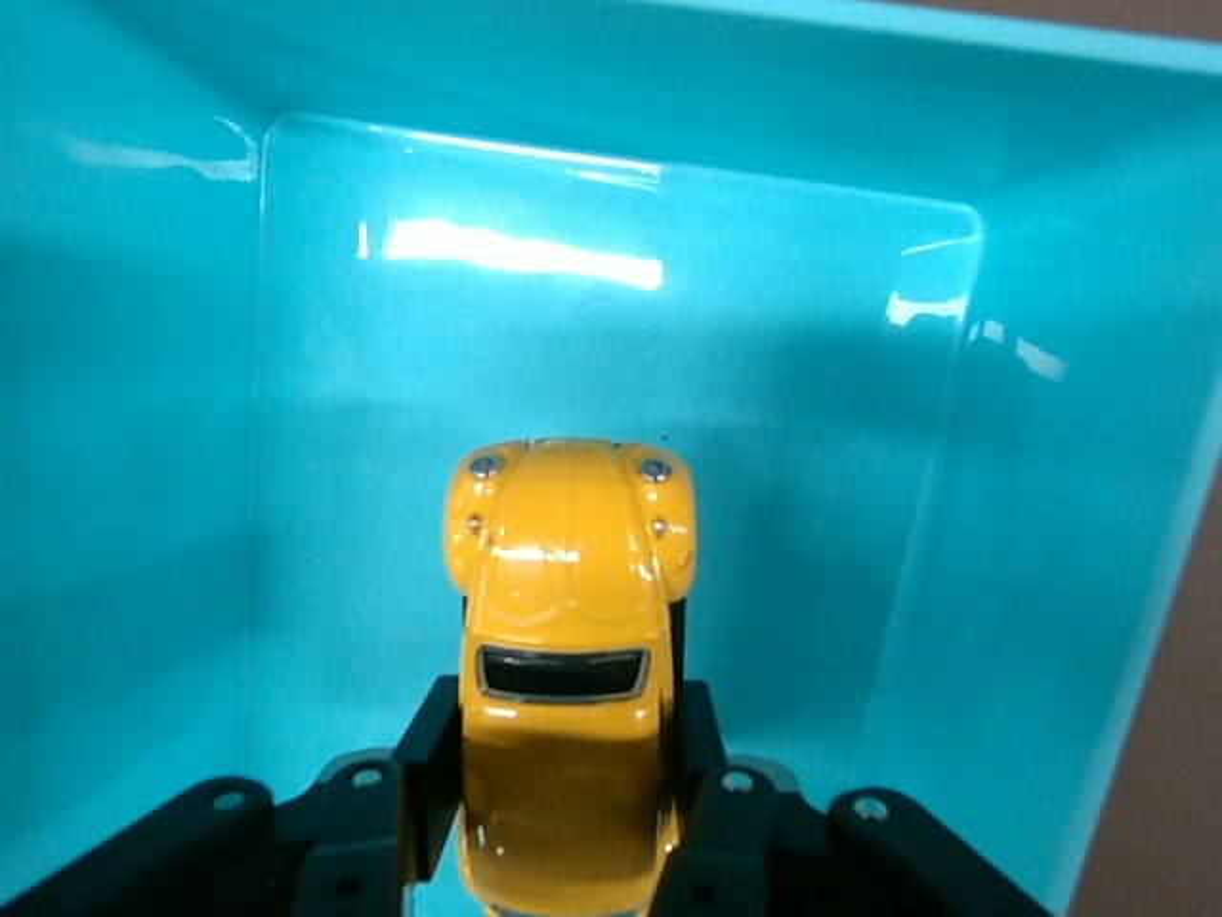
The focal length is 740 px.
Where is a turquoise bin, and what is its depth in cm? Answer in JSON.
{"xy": [134, 478], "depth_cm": 19.6}
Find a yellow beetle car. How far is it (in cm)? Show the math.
Position in the image: (566, 658)
Edge pixels: (461, 678), (674, 678)
Size in the image = 674 - 461 = 213 px
Actual size ~ 3.7 cm
Depth = focal length * actual size / size in the image = 740 * 3.7 / 213 = 12.9 cm
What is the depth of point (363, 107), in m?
0.208
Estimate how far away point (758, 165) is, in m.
0.208
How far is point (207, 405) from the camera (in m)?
0.221
